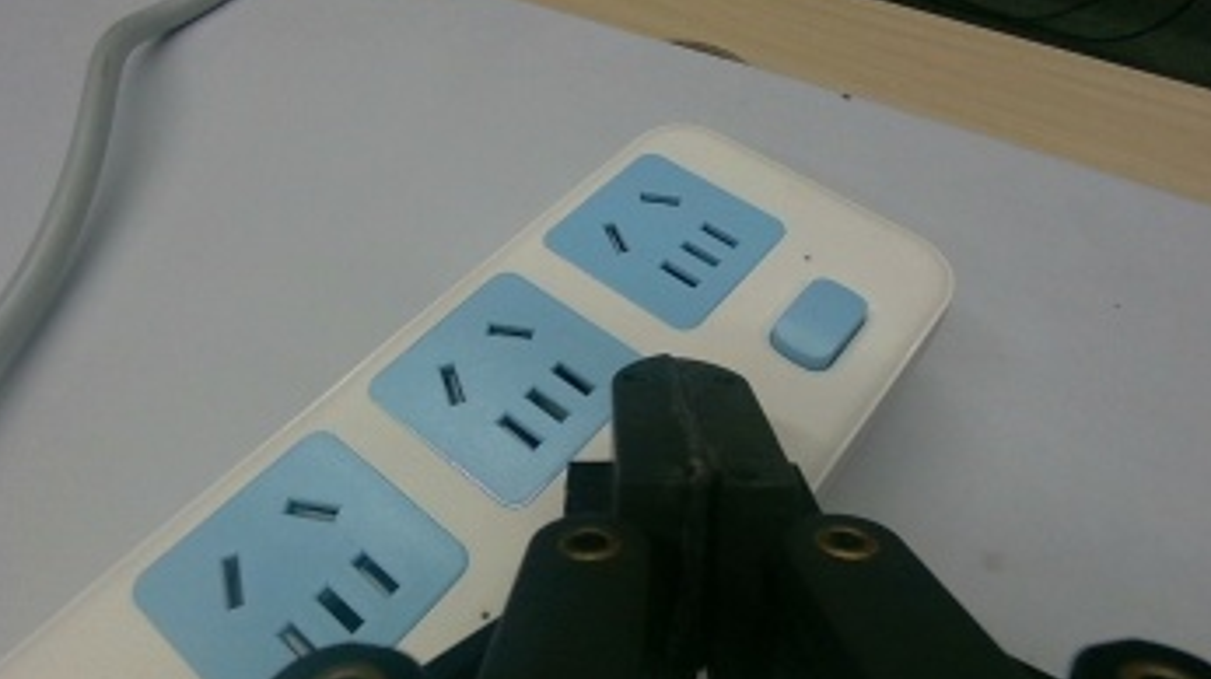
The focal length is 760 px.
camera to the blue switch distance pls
Approx. 13 cm.
